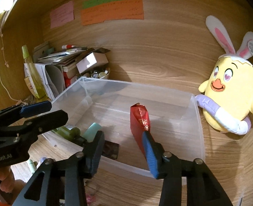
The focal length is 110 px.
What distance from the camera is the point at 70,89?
21.7cm

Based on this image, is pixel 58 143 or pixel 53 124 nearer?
pixel 53 124

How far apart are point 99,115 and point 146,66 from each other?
0.195m

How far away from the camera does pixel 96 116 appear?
254mm

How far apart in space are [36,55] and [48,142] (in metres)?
0.344

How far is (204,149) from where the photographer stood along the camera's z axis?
98 mm

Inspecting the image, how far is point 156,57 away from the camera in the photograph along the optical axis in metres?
0.284

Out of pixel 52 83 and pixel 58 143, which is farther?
pixel 52 83

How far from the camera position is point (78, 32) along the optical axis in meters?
0.300

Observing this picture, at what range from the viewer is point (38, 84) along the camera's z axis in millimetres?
282

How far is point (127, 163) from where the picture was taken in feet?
0.542

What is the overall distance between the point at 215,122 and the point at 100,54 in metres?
0.351

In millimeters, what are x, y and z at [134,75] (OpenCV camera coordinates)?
(27, -88, 342)

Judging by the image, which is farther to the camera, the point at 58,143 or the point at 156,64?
the point at 156,64

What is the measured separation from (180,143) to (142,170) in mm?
135

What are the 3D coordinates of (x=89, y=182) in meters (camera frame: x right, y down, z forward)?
(-0.060, 0.128, 0.134)

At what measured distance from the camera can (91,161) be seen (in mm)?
68
